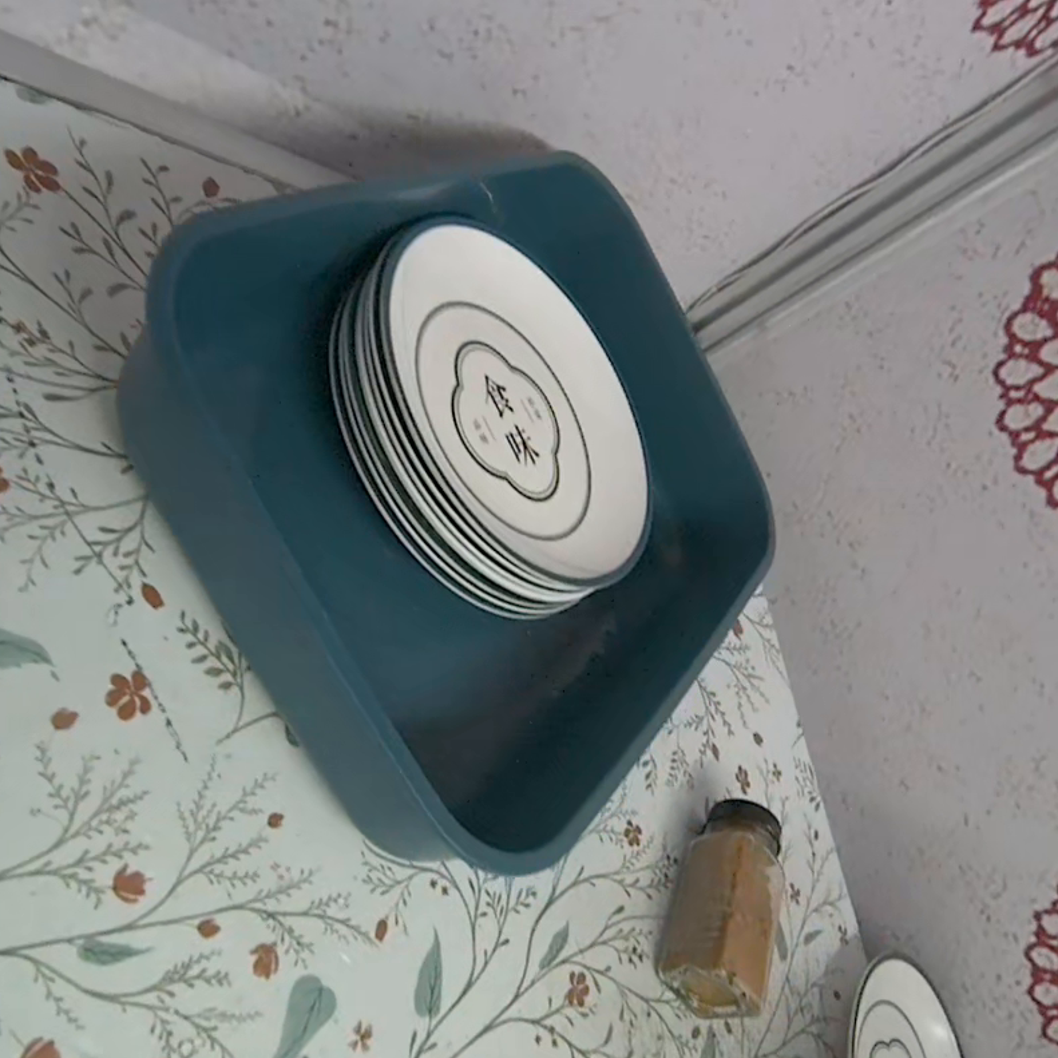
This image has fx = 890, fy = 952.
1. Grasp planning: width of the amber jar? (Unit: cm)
5.6 cm.
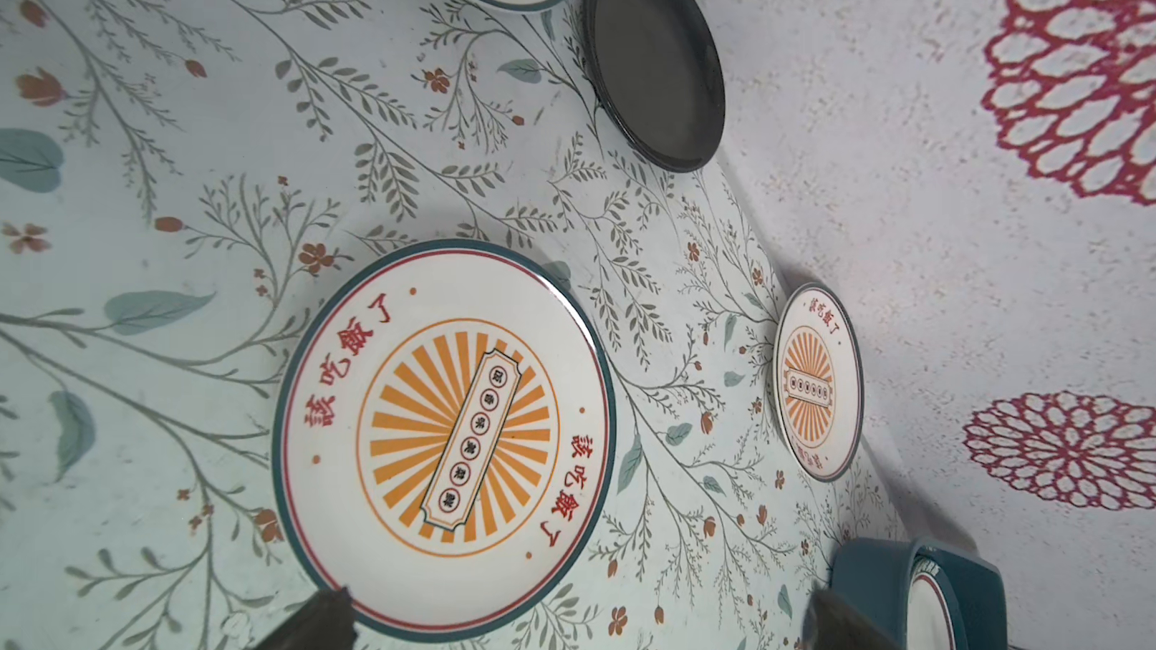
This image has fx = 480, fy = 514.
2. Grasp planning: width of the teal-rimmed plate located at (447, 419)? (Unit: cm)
17.6 cm.
